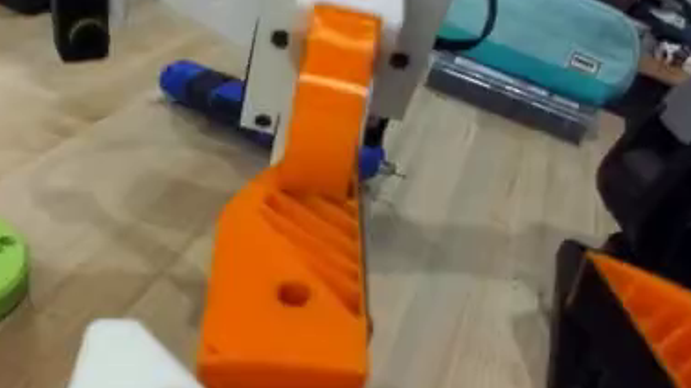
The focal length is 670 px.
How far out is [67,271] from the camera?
381 mm

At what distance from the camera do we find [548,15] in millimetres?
812

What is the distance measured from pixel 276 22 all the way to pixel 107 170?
10.76 inches

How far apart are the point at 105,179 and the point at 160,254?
89mm

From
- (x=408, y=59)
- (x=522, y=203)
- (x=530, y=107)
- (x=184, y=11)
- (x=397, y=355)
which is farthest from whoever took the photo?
(x=530, y=107)

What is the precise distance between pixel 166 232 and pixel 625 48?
1.942 feet

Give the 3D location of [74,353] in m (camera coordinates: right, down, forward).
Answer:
(-0.142, 0.084, 0.333)

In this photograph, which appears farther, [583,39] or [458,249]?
[583,39]

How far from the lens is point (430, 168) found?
0.64 m

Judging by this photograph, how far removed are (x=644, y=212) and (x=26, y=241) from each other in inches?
15.06

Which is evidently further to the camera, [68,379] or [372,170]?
[372,170]

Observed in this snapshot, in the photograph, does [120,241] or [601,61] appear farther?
[601,61]

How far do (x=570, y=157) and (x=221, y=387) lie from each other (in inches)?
27.38

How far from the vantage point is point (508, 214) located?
612 millimetres

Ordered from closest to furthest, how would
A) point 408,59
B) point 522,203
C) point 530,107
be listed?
1. point 408,59
2. point 522,203
3. point 530,107

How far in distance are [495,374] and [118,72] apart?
1.386 ft

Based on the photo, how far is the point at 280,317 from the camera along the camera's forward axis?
0.457 ft

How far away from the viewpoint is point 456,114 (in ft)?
2.53

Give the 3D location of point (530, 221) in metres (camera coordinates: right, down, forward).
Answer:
(0.161, 0.026, 0.615)

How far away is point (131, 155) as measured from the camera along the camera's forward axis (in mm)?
506

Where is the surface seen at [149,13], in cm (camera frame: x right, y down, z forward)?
(-22.2, -20.3, 75.4)

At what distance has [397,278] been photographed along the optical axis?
0.48 m

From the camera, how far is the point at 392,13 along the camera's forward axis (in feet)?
0.66
